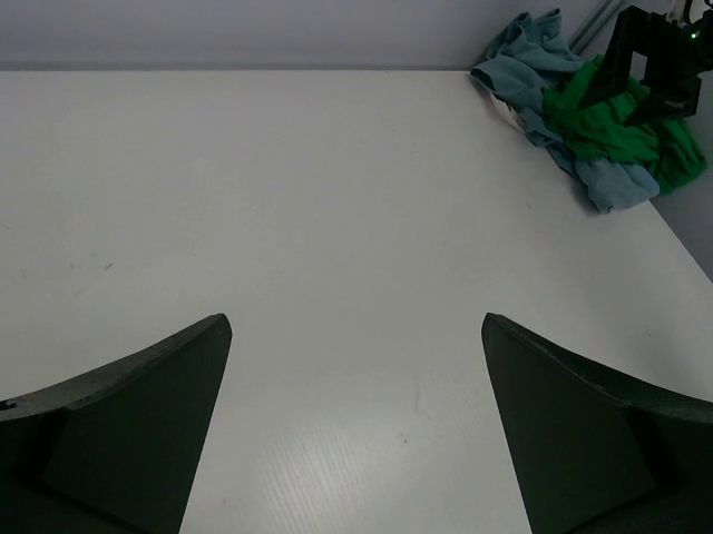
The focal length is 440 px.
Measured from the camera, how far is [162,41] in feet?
1.756

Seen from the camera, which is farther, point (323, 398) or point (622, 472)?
point (323, 398)

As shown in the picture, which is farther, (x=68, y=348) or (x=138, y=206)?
(x=138, y=206)

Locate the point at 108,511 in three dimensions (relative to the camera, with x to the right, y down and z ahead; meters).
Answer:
(-0.047, 0.044, 0.080)

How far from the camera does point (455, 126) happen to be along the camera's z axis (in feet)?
2.209

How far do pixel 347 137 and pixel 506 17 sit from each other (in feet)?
1.340

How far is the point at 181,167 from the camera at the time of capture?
470 millimetres

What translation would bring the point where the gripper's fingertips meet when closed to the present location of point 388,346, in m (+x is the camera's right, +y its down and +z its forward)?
(0.032, 0.058, 0.302)

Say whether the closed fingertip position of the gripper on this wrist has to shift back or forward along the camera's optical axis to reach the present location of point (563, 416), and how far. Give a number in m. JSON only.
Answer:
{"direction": "back", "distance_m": 0.057}

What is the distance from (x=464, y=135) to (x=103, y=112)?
19.04 inches

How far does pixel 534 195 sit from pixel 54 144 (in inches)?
24.19

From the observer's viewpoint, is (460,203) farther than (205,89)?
Yes

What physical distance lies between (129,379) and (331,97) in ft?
1.911

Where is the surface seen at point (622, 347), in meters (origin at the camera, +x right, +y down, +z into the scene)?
(0.343, 0.096, 0.566)

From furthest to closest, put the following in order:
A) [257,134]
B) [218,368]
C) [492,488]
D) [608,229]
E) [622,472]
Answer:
[608,229] → [257,134] → [492,488] → [218,368] → [622,472]

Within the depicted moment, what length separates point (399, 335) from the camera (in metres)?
0.461

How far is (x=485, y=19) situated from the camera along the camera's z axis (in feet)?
2.390

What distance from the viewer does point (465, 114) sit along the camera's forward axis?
69.8 centimetres

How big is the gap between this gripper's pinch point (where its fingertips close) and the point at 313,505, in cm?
27.5

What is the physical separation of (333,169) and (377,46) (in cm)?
27.4

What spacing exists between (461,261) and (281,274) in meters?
0.227

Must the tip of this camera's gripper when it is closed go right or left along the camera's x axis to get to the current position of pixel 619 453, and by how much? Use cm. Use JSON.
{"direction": "right", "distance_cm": 4.5}

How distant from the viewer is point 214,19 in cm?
53.9

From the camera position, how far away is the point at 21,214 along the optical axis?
39.1cm

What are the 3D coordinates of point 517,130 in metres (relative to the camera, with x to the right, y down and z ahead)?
(0.264, -0.240, 0.727)

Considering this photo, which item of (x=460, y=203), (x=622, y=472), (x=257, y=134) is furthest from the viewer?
(x=460, y=203)

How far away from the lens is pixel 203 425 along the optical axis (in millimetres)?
128
